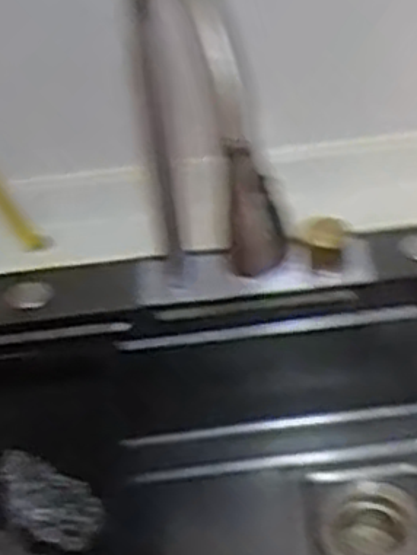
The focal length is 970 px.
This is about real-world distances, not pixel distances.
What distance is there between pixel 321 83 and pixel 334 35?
5.5 centimetres

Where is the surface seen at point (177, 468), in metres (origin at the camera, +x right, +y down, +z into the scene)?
(-0.033, 0.206, 1.037)

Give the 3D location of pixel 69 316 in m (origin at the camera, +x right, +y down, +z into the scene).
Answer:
(-0.139, 0.040, 0.973)

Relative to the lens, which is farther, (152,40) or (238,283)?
(238,283)

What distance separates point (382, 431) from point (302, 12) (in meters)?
0.461

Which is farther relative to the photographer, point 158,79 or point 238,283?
point 238,283

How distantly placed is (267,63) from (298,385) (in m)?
0.353

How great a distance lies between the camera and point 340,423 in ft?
3.447

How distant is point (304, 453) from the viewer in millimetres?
1045

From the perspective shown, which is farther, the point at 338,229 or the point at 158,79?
the point at 338,229

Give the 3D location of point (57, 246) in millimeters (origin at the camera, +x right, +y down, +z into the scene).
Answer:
(-166, -33, 1076)

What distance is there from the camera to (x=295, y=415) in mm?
1051

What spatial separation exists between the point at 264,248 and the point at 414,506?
430 mm

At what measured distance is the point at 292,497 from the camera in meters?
1.026

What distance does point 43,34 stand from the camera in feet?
3.274

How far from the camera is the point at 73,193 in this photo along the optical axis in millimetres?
1046

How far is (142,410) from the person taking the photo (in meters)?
1.015

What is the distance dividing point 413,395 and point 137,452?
0.305m

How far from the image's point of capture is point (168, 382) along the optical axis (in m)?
1.009

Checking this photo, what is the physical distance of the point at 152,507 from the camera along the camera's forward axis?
1.036 metres

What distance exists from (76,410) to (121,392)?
0.049m
